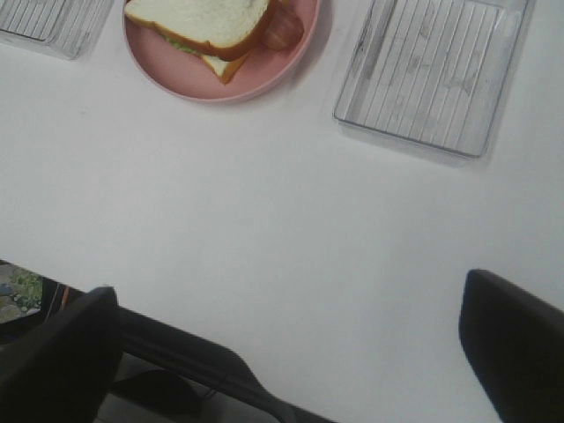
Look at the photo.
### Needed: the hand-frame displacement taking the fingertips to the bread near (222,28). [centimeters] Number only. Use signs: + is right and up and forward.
-4.9, 7.0, 34.2

